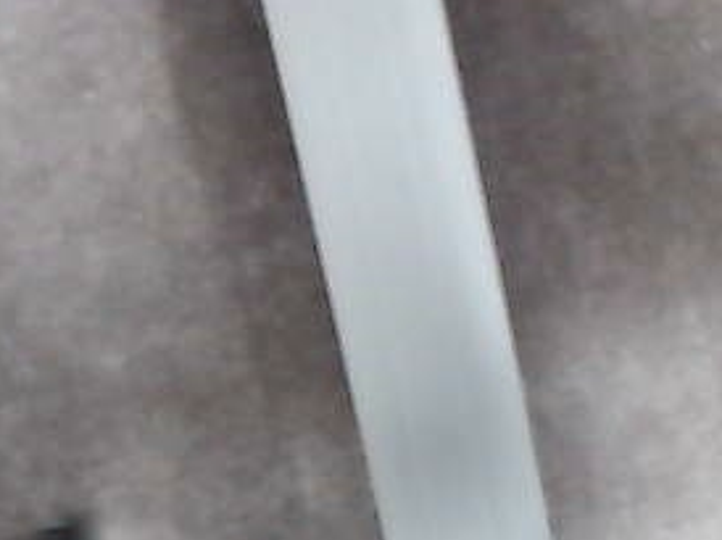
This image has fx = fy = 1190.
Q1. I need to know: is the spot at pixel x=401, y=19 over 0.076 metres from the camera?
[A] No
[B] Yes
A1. B

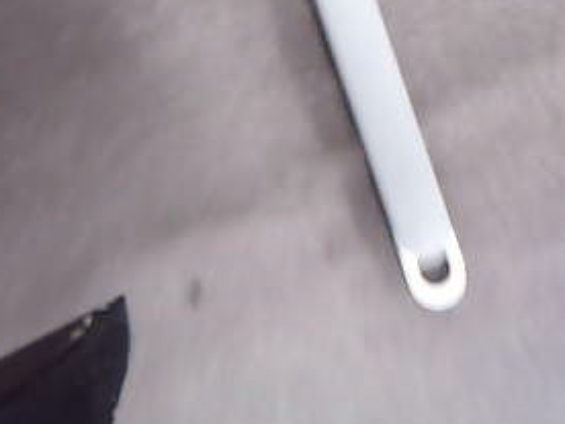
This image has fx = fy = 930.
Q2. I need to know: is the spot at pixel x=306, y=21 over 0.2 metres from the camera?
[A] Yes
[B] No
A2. A

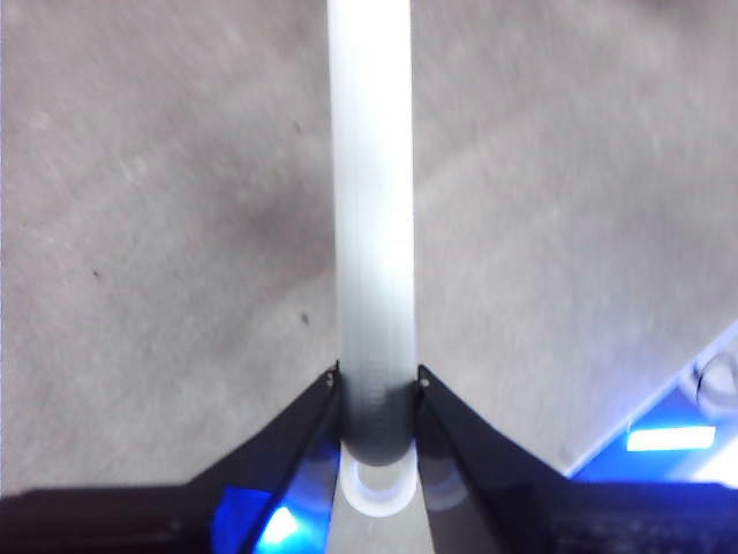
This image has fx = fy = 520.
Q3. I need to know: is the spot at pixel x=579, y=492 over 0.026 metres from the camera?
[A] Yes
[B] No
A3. A

